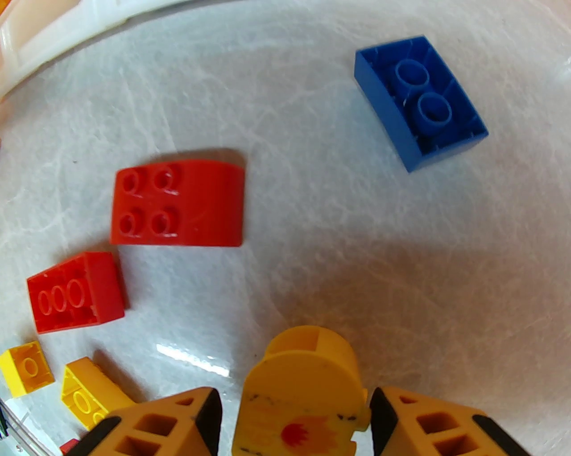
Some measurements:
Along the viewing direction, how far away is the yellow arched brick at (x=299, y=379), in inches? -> 3.2 in
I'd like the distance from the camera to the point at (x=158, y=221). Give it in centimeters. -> 10.2 cm
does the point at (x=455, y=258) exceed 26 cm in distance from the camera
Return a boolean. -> false
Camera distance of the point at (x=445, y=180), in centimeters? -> 10.6 cm
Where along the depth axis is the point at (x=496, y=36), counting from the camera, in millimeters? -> 100 mm
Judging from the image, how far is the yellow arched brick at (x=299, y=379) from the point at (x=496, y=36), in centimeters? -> 19.5 cm
